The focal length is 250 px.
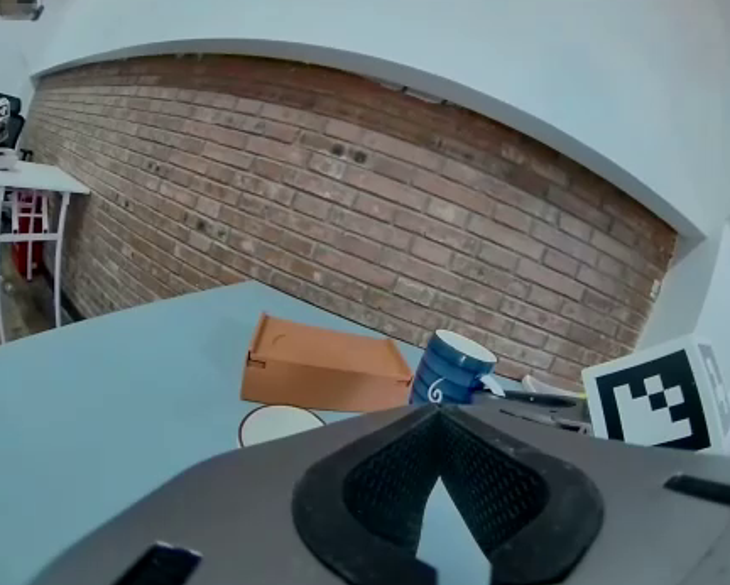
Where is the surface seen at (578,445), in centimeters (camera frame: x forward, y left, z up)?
(5.1, -6.0, -4.7)

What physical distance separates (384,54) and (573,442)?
29.20 inches

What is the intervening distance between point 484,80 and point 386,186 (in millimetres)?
361

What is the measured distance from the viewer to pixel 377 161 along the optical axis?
2.134ft

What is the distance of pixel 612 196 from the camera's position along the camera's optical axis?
496mm

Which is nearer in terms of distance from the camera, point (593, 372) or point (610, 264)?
point (593, 372)

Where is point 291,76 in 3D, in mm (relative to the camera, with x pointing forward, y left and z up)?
(666, 265, 659)

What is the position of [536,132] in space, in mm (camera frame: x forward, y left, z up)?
(472, -405, 407)

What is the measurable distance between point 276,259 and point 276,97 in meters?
0.506

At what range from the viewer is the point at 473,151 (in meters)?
0.585

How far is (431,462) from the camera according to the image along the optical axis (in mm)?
94

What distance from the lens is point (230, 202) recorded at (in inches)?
30.36

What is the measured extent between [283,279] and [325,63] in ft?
2.074

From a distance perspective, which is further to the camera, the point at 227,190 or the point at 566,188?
the point at 227,190

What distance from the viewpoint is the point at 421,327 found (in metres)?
0.692

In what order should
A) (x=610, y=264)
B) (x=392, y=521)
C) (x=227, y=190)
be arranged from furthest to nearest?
(x=227, y=190) > (x=610, y=264) > (x=392, y=521)

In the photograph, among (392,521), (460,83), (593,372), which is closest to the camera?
(392,521)

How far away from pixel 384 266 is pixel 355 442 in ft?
2.064

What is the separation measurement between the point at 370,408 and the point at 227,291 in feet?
1.544

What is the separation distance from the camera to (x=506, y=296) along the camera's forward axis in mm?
625

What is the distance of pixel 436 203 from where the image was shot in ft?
2.074

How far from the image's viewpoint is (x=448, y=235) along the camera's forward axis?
63.8cm
